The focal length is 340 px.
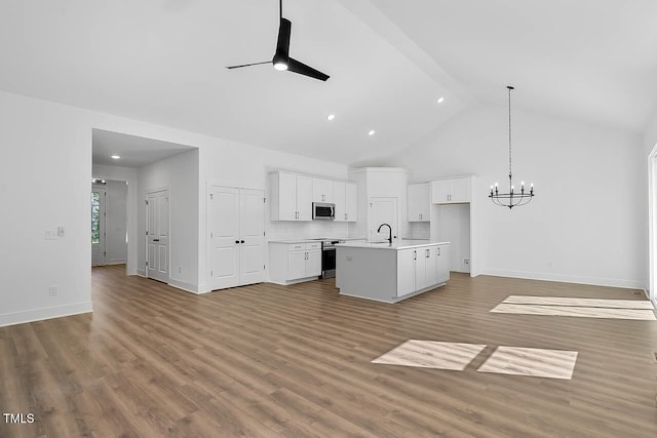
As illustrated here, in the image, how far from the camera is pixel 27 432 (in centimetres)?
204

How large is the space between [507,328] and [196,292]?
196 inches

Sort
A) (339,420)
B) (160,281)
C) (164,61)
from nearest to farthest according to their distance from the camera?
(339,420) → (164,61) → (160,281)

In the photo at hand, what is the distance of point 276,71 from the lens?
5.04 meters

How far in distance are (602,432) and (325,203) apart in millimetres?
6741

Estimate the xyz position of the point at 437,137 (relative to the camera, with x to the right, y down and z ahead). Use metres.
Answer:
(2.85, -2.11, 8.88)

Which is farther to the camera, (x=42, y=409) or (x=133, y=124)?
(x=133, y=124)

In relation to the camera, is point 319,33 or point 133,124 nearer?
point 319,33

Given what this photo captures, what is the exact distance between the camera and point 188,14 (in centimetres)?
376

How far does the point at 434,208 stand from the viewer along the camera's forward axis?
8.70m

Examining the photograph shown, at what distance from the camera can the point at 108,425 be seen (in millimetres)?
2109

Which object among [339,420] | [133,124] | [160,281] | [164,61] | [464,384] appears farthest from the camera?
[160,281]

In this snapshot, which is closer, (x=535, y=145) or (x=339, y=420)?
(x=339, y=420)

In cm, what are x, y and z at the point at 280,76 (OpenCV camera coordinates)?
(-73, -219, 522)

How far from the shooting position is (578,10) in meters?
2.84

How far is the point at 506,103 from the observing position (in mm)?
7414

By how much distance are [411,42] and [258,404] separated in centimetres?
517

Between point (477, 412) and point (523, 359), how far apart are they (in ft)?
3.91

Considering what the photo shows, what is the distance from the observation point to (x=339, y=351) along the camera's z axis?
3.29 m

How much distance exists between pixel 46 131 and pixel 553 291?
27.6 feet

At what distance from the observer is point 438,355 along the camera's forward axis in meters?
3.20

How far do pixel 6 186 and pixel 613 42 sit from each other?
22.6 ft

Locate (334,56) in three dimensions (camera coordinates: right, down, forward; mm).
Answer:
(85, -2454, 5152)
